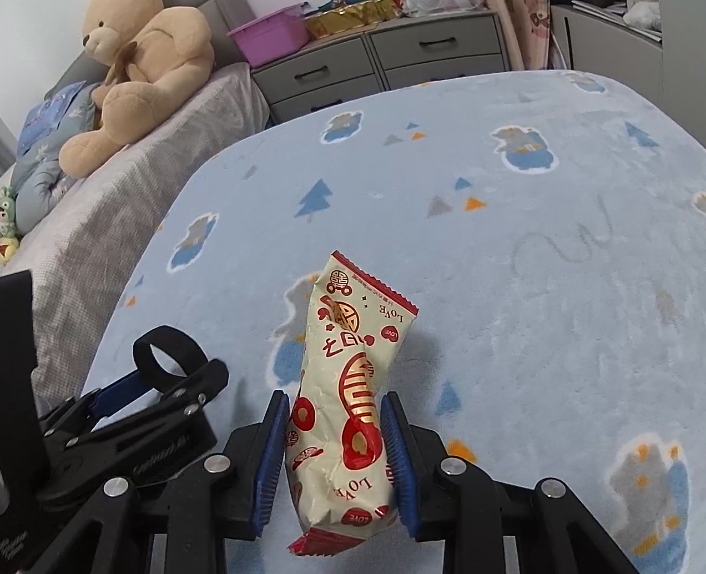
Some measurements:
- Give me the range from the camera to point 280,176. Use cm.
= 36
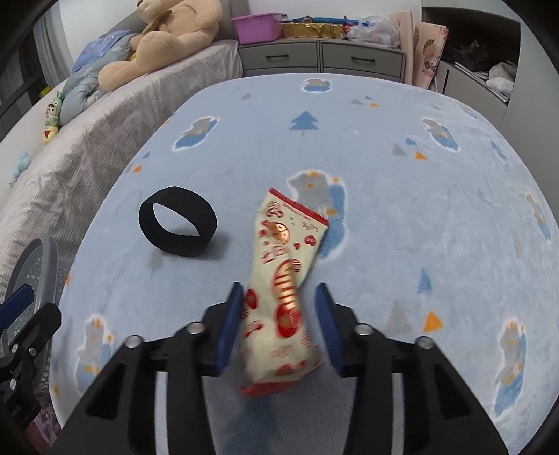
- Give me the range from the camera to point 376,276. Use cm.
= 13
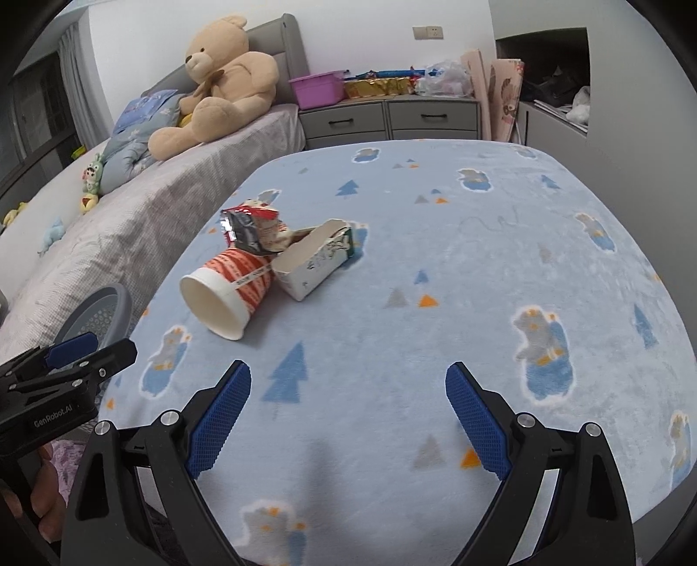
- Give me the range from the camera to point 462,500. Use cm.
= 11
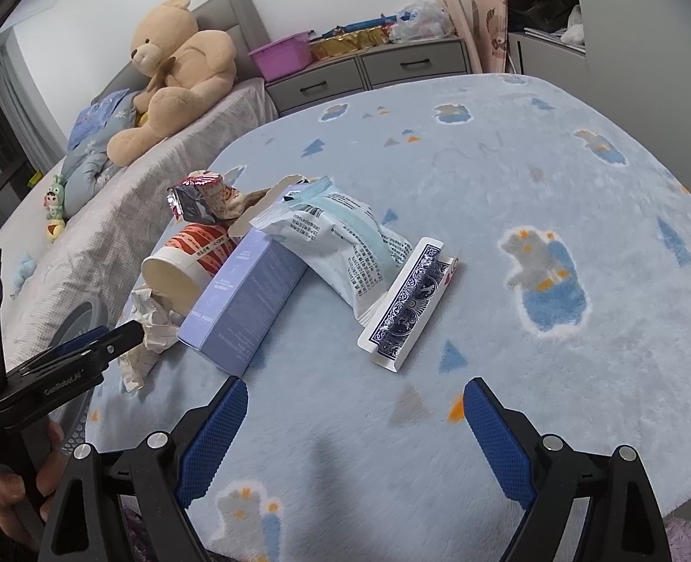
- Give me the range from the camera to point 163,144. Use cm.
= 83
